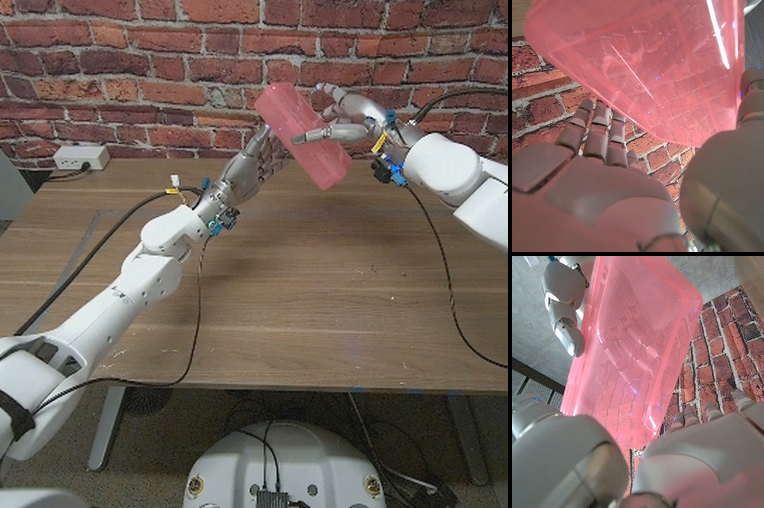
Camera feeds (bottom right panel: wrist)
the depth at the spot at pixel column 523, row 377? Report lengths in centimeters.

It's about 142.7 cm away.

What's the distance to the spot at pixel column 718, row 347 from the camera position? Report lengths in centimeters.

I'd say 59.6 cm.

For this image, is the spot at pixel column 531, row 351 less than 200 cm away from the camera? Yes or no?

Yes.

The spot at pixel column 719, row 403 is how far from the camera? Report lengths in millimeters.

Around 459 mm.

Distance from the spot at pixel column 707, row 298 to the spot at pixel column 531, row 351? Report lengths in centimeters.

~127.0 cm

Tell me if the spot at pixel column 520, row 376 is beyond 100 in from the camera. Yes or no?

No.

